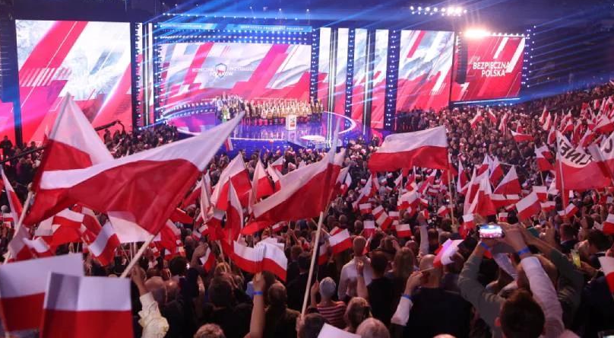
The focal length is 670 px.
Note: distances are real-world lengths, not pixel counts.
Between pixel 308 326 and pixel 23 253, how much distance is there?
212 centimetres

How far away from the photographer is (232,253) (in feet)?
22.5

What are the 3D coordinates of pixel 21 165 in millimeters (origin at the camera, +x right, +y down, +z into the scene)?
(-7461, -88, 17212)

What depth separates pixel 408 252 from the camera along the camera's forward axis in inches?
234

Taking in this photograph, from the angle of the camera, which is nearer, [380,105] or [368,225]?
[368,225]

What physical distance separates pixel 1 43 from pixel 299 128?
45.8 ft

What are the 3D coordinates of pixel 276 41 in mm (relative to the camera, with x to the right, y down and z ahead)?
(-1549, -6392, 33365)

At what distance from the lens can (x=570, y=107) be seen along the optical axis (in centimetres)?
3618

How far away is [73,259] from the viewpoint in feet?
10.1

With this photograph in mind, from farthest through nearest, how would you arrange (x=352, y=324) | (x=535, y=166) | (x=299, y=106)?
(x=299, y=106) → (x=535, y=166) → (x=352, y=324)

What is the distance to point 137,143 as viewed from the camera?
21.2 m

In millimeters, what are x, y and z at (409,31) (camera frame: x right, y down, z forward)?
(5638, -7584, 36991)

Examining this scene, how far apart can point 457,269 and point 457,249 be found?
169 millimetres

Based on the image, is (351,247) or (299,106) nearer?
(351,247)

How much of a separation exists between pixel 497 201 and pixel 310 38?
82.7 feet

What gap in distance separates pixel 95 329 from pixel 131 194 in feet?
5.74

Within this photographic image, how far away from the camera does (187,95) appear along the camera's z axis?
31810 millimetres

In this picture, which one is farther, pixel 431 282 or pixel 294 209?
pixel 294 209

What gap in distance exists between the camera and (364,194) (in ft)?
41.7

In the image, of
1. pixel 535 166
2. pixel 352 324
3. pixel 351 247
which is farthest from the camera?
pixel 535 166

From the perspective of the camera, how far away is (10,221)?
1131 cm

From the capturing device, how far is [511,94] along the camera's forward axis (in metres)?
43.1

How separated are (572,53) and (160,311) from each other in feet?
143
